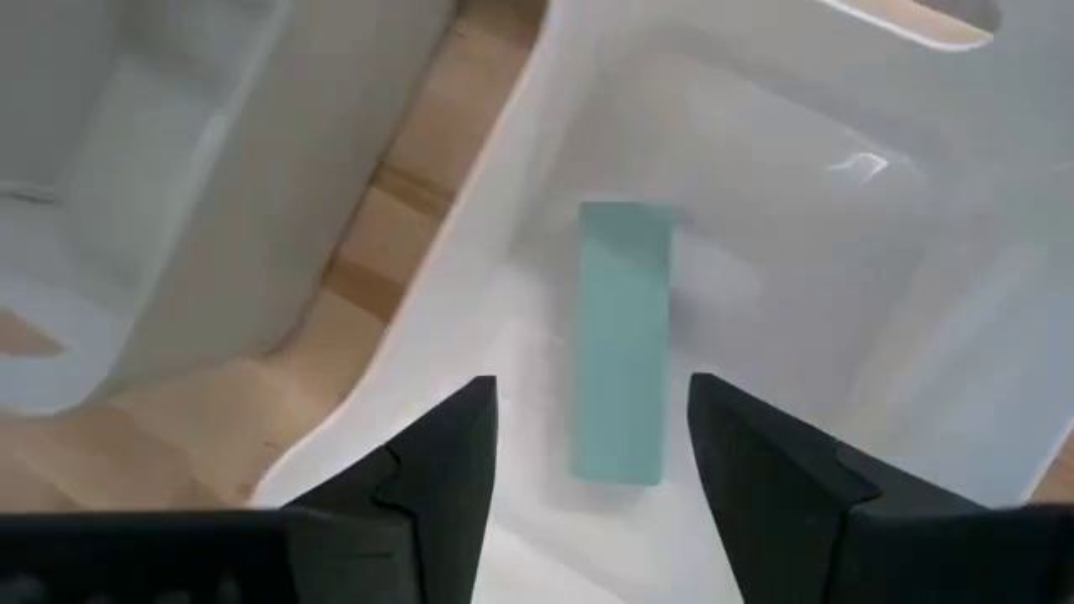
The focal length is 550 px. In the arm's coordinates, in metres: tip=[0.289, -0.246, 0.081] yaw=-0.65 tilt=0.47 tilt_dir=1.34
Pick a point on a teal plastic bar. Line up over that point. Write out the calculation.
Teal plastic bar: pixel (625, 341)
Where the gripper would land: (623, 374)
Gap right in the image ~ 0.001 m
Gap up in the image ~ 0.011 m
Image right, in the arm's axes = (cos(yaw), sin(yaw)) = (cos(-0.65), sin(-0.65)) = (0.796, -0.605)
Image up, in the arm's axes = (-sin(yaw), cos(yaw)) = (0.605, 0.796)
Move = gap right * image right + gap up * image up = 0.001 * (0.796, -0.605) + 0.011 * (0.605, 0.796) = (0.007, 0.008) m
Goal = tip + move = (0.289, -0.246) + (0.007, 0.008) = (0.296, -0.238) m
Distance to move = sqrt(0.007**2 + 0.008**2) = 0.011 m
Lined up before moving (within 0.02 m)? 0.011 < 0.02, so yes
